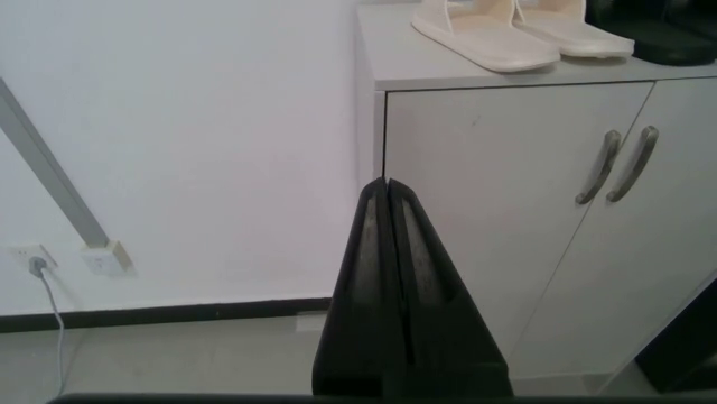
From the lens, the spot at (x=43, y=327) is about 76cm away.
From the lens, the spot at (x=222, y=313) is about 77cm away.
From the lens, the spot at (x=447, y=28) is about 30cm away.
